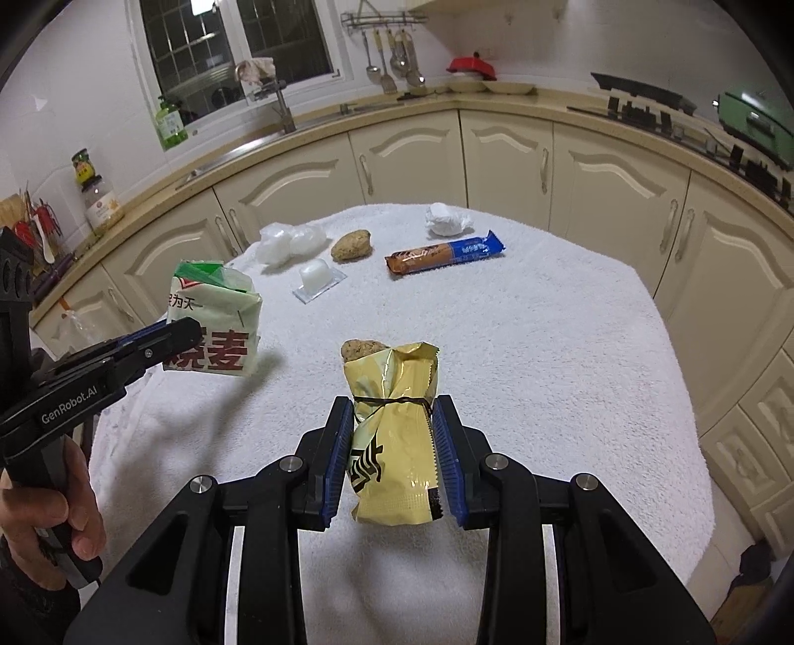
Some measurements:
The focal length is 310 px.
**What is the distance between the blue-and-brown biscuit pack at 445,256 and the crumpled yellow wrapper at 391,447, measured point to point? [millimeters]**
213

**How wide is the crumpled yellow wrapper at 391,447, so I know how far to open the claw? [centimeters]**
2.9

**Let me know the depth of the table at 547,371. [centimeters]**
18.1

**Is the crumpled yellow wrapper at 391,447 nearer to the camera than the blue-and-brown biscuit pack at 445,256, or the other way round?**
crumpled yellow wrapper

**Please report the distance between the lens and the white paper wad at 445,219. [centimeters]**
30.4

